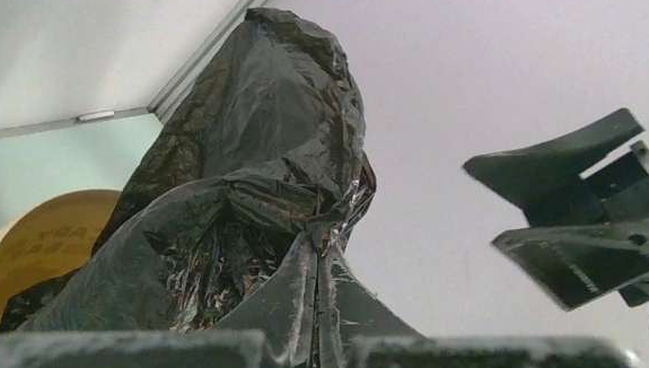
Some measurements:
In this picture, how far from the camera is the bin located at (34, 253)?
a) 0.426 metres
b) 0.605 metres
a
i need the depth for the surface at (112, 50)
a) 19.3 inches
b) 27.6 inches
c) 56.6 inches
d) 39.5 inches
b
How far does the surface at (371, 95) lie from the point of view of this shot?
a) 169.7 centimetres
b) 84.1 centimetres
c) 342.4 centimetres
b
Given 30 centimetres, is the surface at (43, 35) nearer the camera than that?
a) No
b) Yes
a
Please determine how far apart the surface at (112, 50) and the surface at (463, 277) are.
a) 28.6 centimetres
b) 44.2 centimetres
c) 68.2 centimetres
c
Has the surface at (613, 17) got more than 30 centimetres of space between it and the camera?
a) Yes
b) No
a
